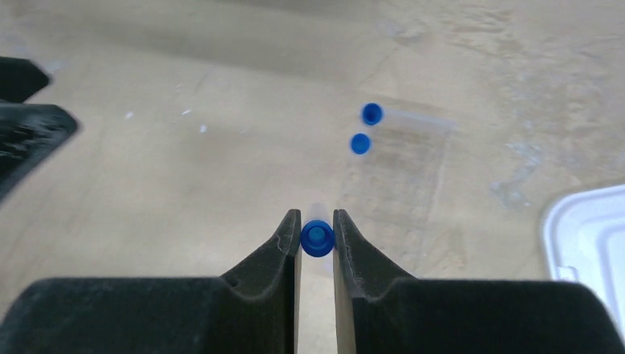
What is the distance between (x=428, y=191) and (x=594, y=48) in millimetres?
181

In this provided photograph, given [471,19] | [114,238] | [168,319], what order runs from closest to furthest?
[168,319] → [471,19] → [114,238]

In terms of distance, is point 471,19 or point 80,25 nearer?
point 471,19

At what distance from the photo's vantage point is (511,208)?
0.946 feet

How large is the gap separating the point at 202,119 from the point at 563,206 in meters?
0.31

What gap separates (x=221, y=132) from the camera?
1.028 feet

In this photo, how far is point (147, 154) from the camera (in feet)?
1.05

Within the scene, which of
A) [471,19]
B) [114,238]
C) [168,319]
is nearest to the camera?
[168,319]

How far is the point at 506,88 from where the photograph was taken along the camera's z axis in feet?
0.95

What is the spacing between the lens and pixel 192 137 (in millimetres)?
316

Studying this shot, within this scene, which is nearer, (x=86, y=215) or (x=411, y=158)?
(x=411, y=158)

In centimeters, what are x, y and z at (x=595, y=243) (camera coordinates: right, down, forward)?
(22.7, 5.3, 26.9)

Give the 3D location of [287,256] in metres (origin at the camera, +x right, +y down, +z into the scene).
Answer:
(-0.007, 0.021, 0.094)

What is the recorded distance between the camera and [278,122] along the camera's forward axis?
30.8cm

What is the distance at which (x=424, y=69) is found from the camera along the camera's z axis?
295 millimetres

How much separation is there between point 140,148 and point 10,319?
318 millimetres

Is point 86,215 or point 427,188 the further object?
point 86,215

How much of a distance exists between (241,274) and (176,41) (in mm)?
297

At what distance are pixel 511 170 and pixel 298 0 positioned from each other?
9.22 inches

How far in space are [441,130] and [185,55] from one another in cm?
23.5

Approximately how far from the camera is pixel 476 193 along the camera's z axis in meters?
0.29

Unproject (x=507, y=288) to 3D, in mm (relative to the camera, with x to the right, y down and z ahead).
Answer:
(19, 11, 33)

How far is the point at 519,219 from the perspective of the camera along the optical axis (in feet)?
0.94
